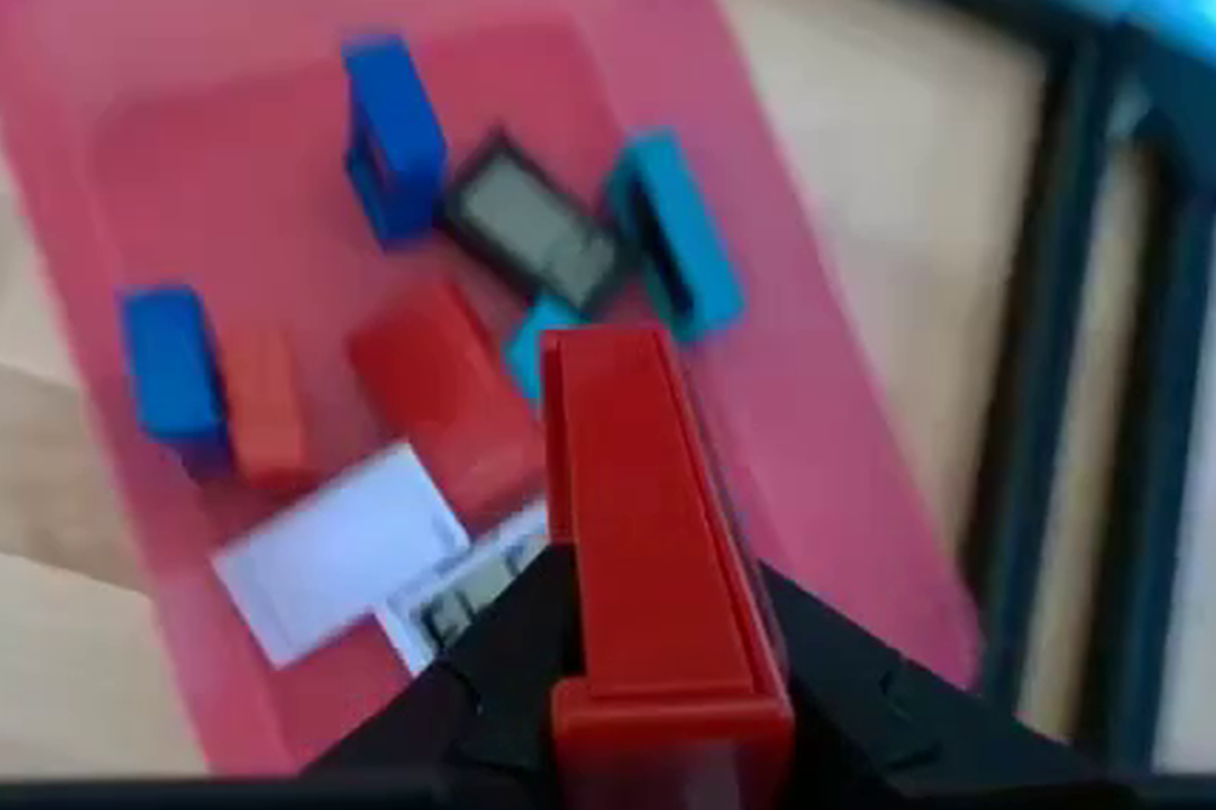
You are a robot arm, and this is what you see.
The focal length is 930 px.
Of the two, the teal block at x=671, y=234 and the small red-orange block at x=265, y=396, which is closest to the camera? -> small red-orange block
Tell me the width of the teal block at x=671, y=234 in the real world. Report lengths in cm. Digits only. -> 2.5
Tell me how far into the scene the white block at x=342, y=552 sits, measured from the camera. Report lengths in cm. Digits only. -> 25.1
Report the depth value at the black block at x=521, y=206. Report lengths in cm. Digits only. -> 28.7
